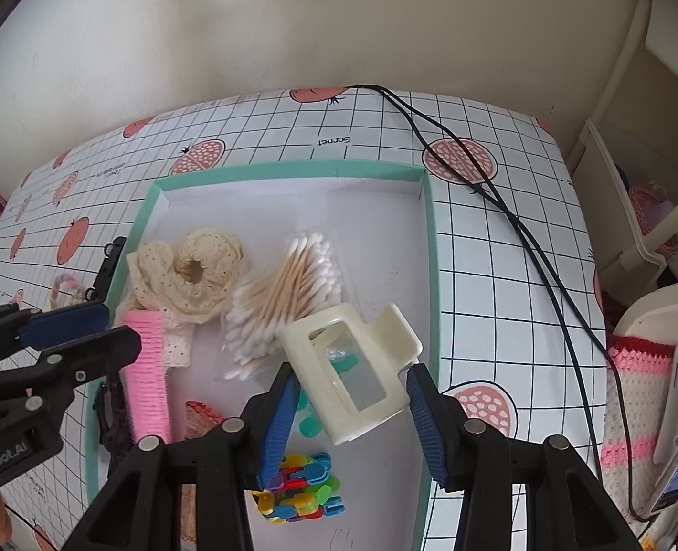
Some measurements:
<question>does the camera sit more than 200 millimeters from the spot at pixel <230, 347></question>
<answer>no</answer>
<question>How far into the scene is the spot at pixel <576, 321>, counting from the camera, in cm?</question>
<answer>It's roughly 17 centimeters from the lens.</answer>
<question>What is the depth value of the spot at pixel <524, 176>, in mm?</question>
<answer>The depth is 230 millimeters.</answer>
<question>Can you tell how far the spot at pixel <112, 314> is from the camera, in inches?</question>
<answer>Somewhere near 7 inches.</answer>
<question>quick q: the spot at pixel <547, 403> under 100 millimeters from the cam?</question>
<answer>no</answer>
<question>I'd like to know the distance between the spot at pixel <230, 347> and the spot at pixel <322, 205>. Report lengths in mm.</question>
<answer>I'd say 128 millimeters.</answer>
